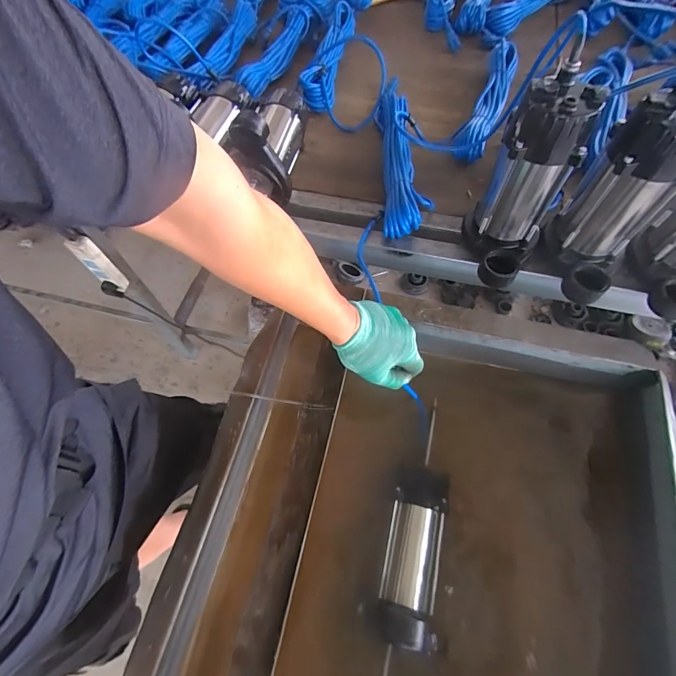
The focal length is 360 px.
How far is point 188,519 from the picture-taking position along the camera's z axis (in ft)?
1.467

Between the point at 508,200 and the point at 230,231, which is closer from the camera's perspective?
the point at 230,231

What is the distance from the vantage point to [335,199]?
2.239ft

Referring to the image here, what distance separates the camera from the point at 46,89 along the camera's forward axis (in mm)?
173

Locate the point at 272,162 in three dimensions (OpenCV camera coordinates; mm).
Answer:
(-106, -283, 586)

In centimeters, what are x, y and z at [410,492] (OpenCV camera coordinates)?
(11.4, 24.4, 57.4)

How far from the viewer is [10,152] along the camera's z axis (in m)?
0.174

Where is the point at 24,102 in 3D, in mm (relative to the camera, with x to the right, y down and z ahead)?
(-144, -108, 167)

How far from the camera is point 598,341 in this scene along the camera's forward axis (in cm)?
53.1

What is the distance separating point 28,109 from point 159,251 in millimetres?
1647

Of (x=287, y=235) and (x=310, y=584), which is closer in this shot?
(x=287, y=235)

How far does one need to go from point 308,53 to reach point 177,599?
111.8cm

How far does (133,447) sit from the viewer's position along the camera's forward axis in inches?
19.88

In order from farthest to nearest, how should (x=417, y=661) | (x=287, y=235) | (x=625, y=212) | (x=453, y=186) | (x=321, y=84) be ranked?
(x=321, y=84), (x=453, y=186), (x=417, y=661), (x=625, y=212), (x=287, y=235)

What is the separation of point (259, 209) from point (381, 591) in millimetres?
520

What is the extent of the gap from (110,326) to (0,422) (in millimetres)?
1422

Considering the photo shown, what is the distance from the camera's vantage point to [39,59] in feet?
0.546

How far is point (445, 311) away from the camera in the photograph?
1.849ft

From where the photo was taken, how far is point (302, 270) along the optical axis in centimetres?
35.2

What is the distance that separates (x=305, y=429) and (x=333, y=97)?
2.450ft

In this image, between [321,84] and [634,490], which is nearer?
[634,490]

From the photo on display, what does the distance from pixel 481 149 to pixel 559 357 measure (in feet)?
1.324

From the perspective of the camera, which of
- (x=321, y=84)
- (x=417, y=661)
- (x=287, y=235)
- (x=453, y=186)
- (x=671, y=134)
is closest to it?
(x=287, y=235)
